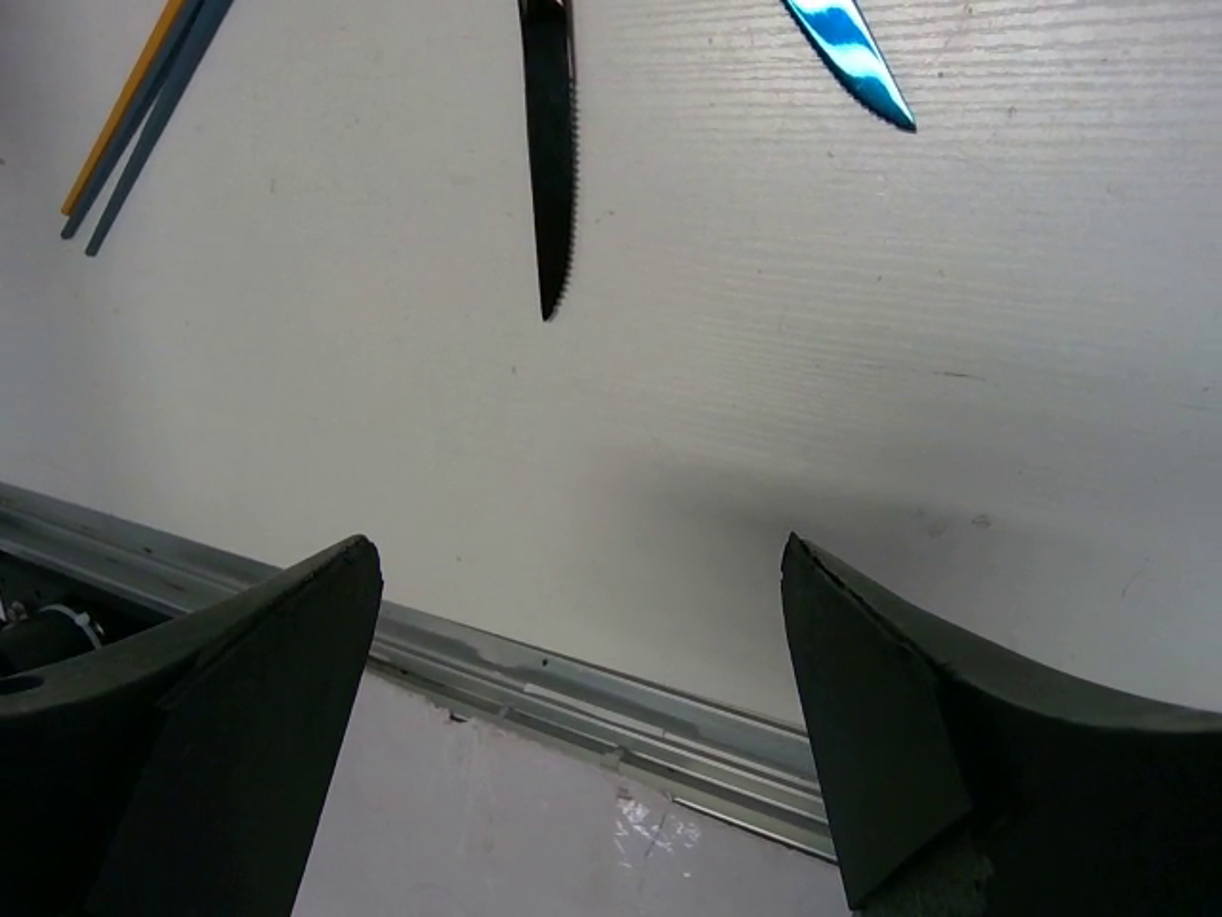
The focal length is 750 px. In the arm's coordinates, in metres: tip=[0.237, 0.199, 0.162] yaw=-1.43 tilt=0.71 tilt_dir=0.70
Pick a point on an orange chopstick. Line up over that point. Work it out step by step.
Orange chopstick: at (155, 42)
Going straight down, the gripper lands at: (763, 405)
Error right in the picture ≈ -0.287 m
Error up in the picture ≈ 0.144 m
Picture right, in the arm's axes = (cos(yaw), sin(yaw)) = (cos(-1.43), sin(-1.43)) = (0.140, -0.990)
Picture up, in the arm's axes = (-sin(yaw), cos(yaw)) = (0.990, 0.140)
Move = error right × picture right + error up × picture up = -0.287 × (0.140, -0.990) + 0.144 × (0.990, 0.140) = (0.102, 0.304) m
Goal = tip + move = (0.237, 0.199) + (0.102, 0.304) = (0.339, 0.503) m
Length of the move = √(0.102² + 0.304²) = 0.321 m
Lined up already (within 0.02 m)? 0.321 ≥ 0.02, so no
